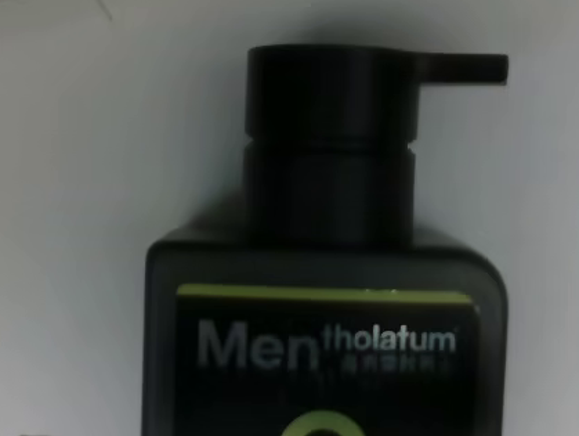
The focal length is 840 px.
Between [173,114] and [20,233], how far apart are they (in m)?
0.040

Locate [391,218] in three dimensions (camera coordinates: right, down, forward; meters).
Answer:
(0.018, 0.000, 0.144)

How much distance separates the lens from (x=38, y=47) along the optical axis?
6.83 inches

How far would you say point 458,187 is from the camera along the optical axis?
17.5cm

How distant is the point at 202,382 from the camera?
140 millimetres

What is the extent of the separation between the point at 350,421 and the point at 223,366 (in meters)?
0.023

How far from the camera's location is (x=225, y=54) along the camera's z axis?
17.3 centimetres

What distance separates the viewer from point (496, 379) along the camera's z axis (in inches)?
5.46

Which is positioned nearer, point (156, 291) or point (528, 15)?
point (156, 291)

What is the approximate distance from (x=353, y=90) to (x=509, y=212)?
0.175 ft

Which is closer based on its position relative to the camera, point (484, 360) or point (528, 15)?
point (484, 360)

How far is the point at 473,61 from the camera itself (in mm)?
146

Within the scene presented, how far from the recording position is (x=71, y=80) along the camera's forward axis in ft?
0.571

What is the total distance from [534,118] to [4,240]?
0.113m

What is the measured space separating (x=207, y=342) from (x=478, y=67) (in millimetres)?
66

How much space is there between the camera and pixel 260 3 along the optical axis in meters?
0.172

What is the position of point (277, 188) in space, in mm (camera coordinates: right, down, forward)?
(-2, -5, 144)

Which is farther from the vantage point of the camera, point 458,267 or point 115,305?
point 115,305

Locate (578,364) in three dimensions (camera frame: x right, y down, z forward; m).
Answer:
(0.062, 0.032, 0.178)

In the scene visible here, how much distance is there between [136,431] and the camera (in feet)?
0.590

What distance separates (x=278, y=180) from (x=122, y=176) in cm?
4.5
